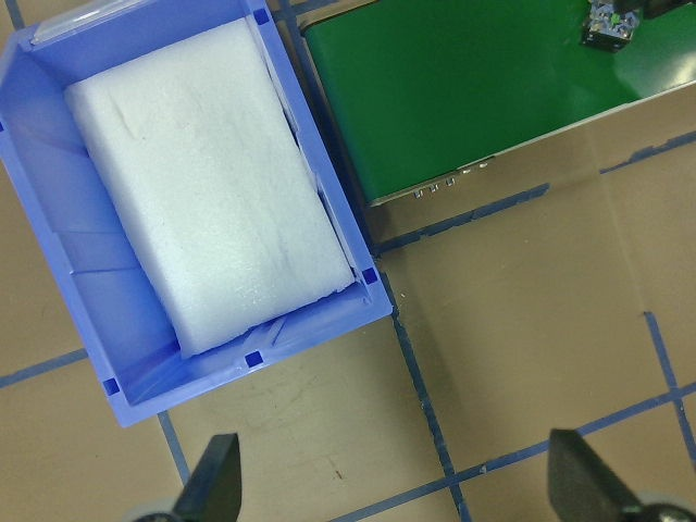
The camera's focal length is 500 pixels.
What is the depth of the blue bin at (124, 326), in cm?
33.9
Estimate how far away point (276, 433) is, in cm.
48.0
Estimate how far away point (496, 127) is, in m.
0.411
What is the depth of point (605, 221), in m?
0.493
